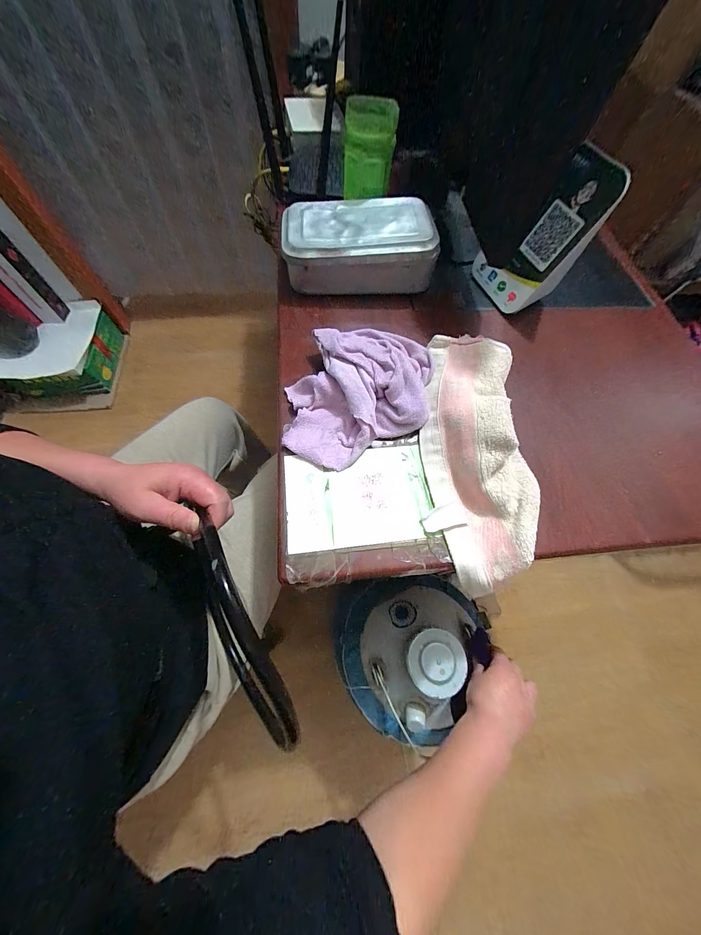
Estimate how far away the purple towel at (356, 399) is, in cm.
32.5
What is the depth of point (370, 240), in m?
0.377
